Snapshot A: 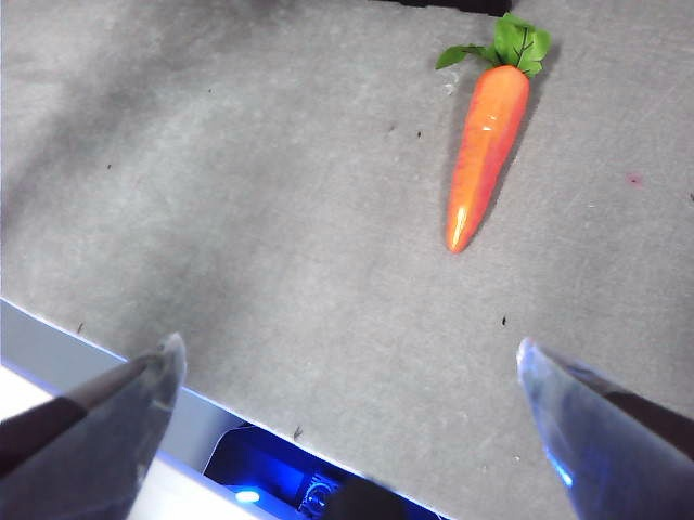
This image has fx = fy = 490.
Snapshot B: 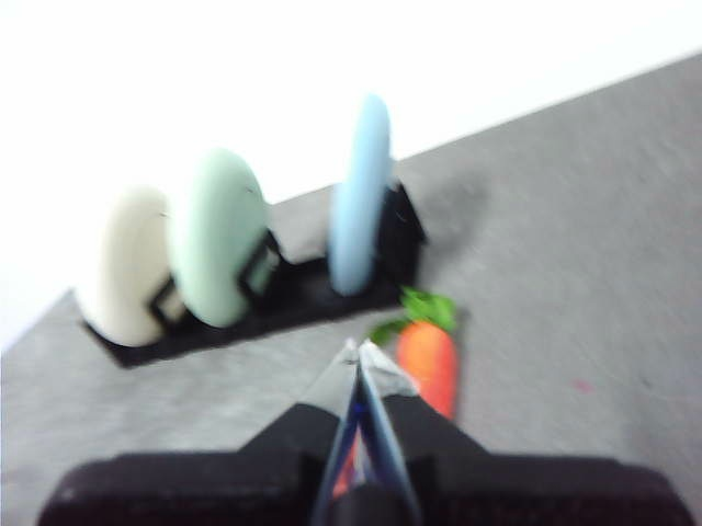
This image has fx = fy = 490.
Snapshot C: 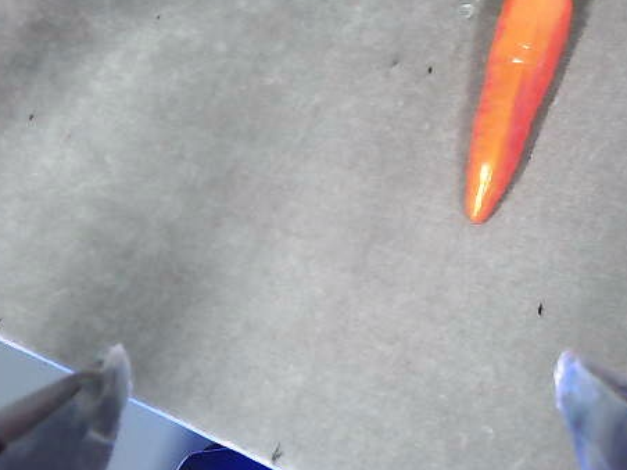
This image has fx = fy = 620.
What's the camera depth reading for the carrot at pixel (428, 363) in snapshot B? 359 mm
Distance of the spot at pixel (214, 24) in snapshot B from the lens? 738 mm
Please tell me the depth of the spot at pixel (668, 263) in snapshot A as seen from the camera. 317 mm
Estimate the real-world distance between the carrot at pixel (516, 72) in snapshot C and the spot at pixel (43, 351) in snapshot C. 335 mm
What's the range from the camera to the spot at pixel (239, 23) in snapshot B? 732 mm
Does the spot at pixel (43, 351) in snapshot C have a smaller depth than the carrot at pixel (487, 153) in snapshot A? no
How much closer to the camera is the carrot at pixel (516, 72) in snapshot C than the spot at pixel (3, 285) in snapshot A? 117 mm
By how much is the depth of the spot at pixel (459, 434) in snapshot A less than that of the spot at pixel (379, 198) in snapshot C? 57 mm
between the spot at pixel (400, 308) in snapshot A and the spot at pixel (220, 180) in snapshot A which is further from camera the spot at pixel (220, 180) in snapshot A
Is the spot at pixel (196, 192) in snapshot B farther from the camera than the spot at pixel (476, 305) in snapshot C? yes
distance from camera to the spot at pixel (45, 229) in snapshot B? 1006 mm
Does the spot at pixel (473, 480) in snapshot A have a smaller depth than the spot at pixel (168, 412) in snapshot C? yes
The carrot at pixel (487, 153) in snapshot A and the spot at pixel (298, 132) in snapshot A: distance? 168 mm
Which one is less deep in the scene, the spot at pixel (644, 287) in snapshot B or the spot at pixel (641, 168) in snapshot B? the spot at pixel (644, 287) in snapshot B
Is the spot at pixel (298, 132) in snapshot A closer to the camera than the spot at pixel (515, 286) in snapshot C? no
